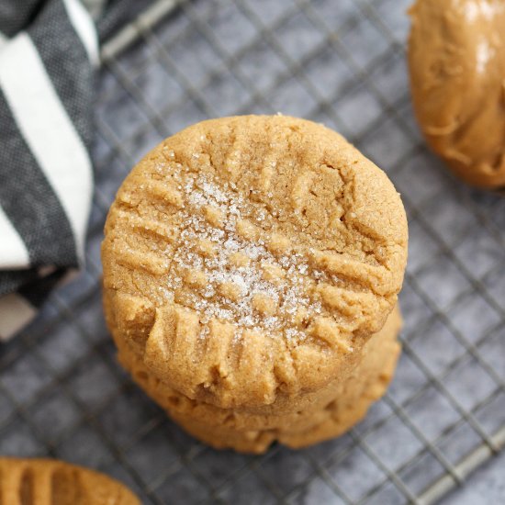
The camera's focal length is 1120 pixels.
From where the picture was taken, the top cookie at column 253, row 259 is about 22 centimeters away.
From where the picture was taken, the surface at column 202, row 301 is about 22 centimeters away.
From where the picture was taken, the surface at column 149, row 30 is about 28 centimeters away.
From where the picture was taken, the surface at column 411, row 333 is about 27 centimeters away.
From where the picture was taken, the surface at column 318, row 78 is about 28 centimeters away.
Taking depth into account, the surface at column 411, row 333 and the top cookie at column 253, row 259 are 7 centimeters apart.
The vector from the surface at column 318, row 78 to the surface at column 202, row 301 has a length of 9 centimeters.
